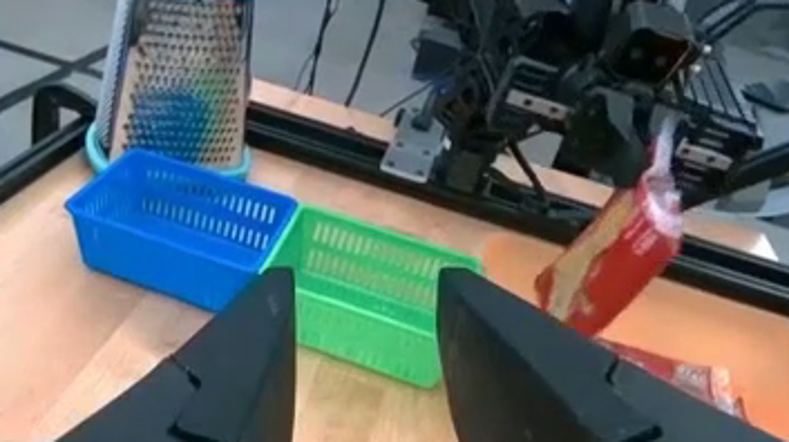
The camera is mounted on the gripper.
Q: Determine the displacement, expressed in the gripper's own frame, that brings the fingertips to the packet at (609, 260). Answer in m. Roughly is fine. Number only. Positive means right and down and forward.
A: (+0.17, +0.14, +0.28)
